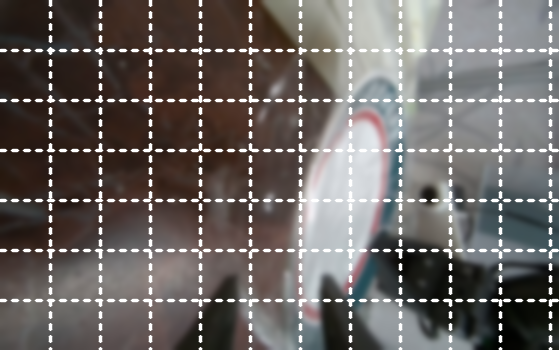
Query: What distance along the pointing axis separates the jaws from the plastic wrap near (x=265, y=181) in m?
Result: 0.109
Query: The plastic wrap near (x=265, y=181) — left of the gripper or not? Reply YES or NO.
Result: YES
